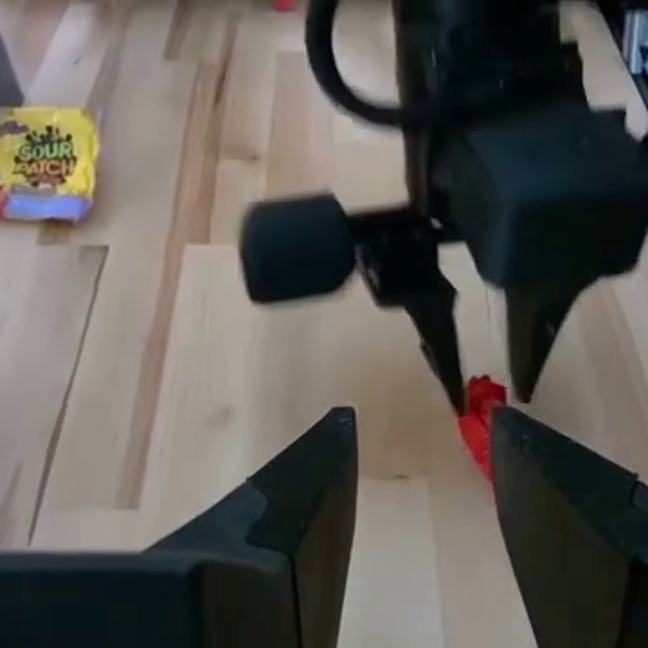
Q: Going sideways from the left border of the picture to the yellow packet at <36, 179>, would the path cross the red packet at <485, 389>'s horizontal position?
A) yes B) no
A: B
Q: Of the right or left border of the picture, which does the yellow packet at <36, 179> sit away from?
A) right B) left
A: A
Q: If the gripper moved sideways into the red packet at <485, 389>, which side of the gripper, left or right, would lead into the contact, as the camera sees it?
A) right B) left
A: A
